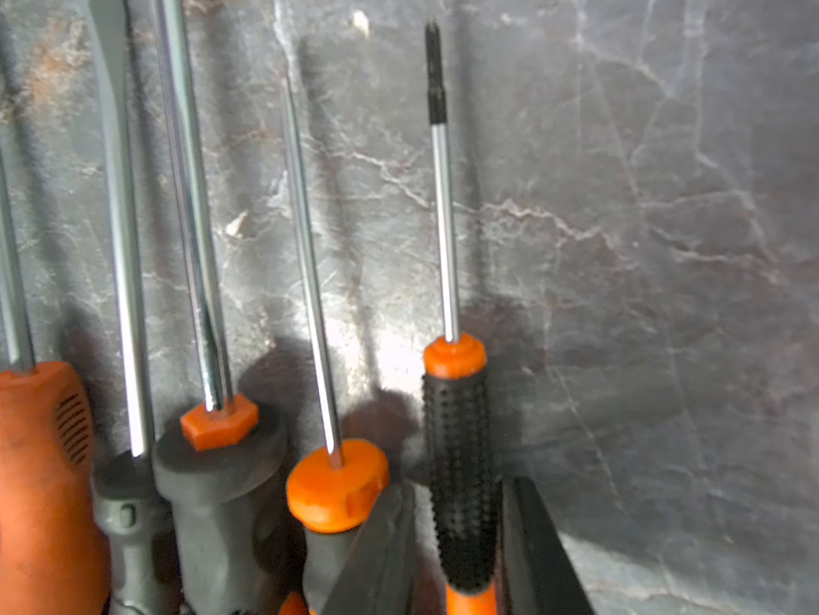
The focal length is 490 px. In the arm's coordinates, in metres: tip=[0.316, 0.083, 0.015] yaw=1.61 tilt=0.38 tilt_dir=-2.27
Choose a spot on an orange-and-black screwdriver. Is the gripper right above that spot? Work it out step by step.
Orange-and-black screwdriver: pixel (453, 426)
Spot straight below the gripper: (479, 528)
Gap right in the picture ≈ -0.003 m
Gap up in the picture ≈ 0.022 m
Picture right, in the arm's axes = (cos(yaw), sin(yaw)) = (cos(1.61), sin(1.61)) = (-0.039, 0.999)
Picture up, in the arm's axes = (-sin(yaw), cos(yaw)) = (-0.999, -0.039)
Move = gap right × picture right + gap up × picture up = -0.003 × (-0.039, 0.999) + 0.022 × (-0.999, -0.039) = (-0.022, -0.004) m
New position = tip + move = (0.316, 0.083) + (-0.022, -0.004) = (0.294, 0.079) m
Length of the move = √((-0.022)² + (-0.004)²) = 0.022 m
Lined up (within 0.02 m)? 0.022 ≥ 0.02, so no
